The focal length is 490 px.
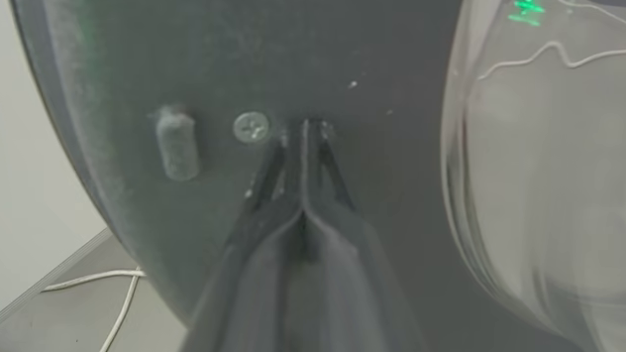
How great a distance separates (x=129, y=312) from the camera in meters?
0.764

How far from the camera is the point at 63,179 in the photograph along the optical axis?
66.8cm

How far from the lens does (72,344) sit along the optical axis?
2.458ft

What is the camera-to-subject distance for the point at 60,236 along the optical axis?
2.354ft

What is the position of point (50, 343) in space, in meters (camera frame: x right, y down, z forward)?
(-0.389, 0.246, 0.762)

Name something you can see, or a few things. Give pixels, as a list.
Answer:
- screw [250, 126]

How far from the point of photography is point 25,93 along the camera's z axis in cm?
56.5

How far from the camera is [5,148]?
1.926 feet

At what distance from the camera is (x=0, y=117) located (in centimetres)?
56.2

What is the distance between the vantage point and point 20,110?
57.3 centimetres
